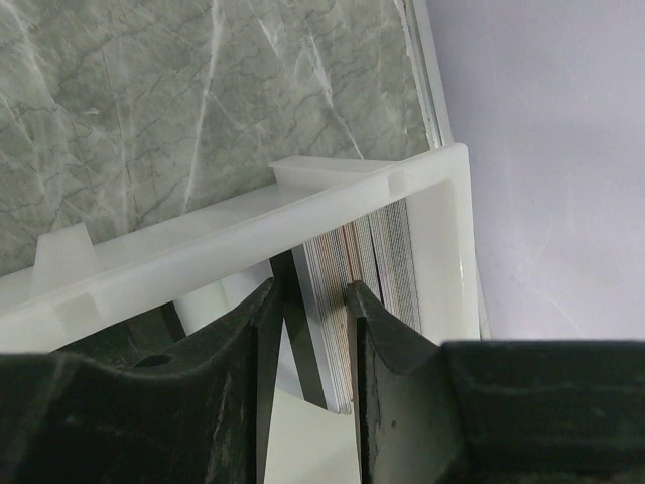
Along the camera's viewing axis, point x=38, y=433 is 3.0 centimetres out.
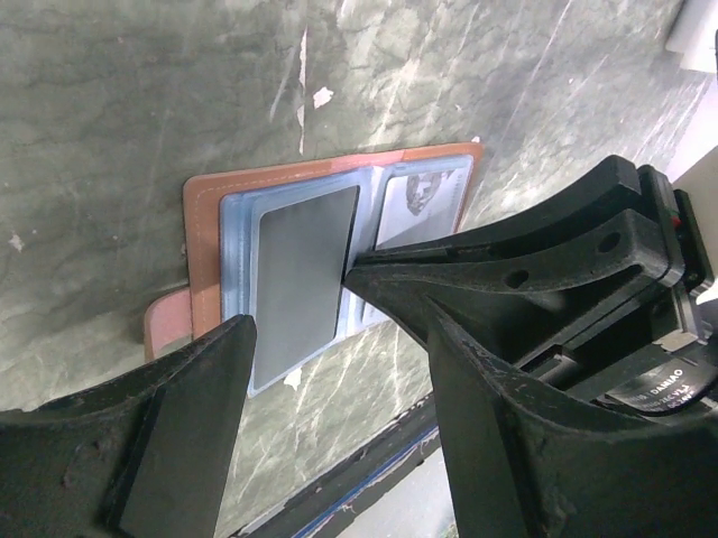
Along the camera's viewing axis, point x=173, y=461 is 8.6 centimetres out.
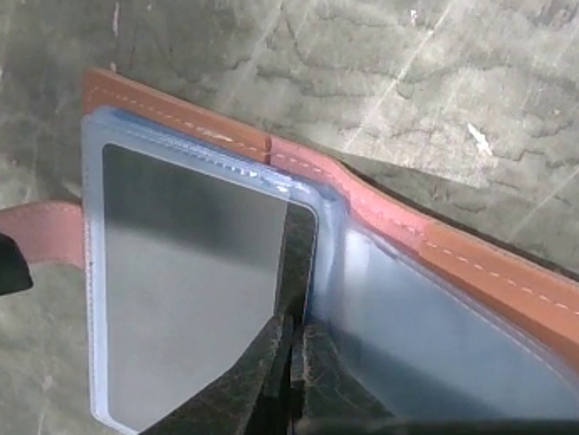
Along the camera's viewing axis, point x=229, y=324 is 15.6 centimetres out.
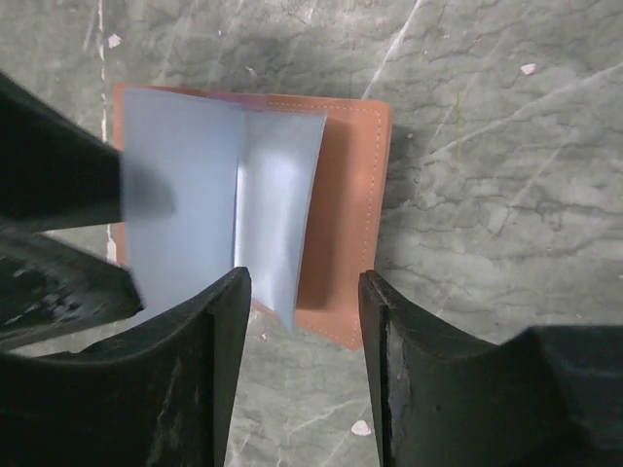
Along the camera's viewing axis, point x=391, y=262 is 17.4 centimetres out.
